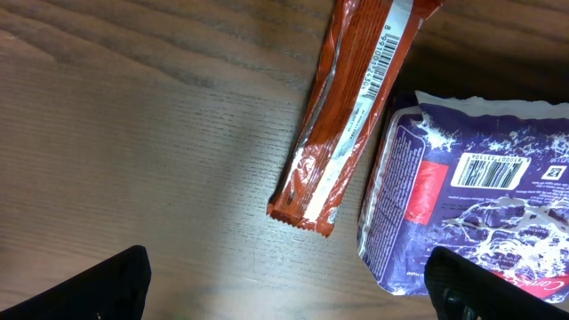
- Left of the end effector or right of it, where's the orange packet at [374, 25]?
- Right
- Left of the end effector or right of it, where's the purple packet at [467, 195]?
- Right
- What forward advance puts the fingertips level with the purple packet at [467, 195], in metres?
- Around 0.052 m
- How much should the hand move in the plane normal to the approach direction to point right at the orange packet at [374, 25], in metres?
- 0.041 m right, then 0.070 m up
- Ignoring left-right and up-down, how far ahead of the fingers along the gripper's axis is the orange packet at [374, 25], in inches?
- Around 3.0 in
